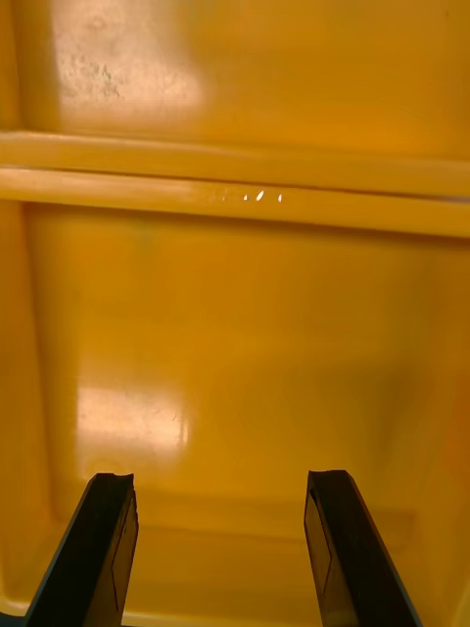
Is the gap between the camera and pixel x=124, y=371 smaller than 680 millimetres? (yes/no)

Yes.

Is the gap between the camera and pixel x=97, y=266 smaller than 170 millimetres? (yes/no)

No.

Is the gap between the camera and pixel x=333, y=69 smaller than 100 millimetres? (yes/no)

No.

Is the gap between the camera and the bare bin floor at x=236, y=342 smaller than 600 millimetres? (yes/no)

Yes.

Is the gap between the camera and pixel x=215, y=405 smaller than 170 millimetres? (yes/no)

No.

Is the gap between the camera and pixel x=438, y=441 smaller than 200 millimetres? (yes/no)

No.

